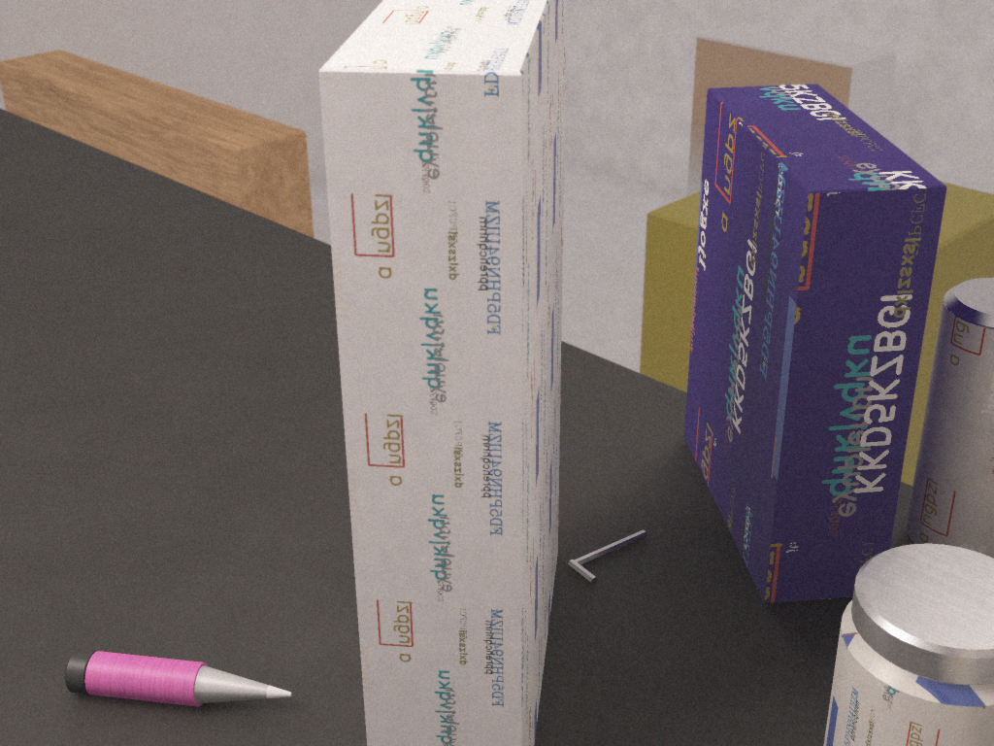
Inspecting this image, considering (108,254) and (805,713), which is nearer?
(805,713)

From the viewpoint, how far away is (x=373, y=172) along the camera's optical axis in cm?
36.6

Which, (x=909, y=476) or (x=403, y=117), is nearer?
(x=403, y=117)

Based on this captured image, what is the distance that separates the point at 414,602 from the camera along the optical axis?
0.434m

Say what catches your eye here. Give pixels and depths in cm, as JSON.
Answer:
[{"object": "marker", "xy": [159, 680], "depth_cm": 54.1}, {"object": "box", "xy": [806, 331], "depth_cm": 54.2}]

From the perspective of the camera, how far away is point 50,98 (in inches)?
102.85

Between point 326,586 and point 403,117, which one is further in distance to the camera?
point 326,586

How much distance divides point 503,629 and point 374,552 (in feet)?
0.167

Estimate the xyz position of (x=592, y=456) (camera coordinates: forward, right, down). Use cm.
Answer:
(72.6, 5.3, 4.6)

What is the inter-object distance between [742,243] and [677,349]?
3.932 feet

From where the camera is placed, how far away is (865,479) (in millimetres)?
580

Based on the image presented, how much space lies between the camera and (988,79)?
2901 millimetres

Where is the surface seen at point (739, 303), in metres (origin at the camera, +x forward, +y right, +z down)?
(0.617, 0.115, -0.033)

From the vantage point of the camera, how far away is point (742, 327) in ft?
2.018

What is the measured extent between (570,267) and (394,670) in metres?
2.800

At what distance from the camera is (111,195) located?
1.114m

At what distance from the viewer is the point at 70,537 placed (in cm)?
66.0

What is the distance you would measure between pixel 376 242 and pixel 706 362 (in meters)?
0.343
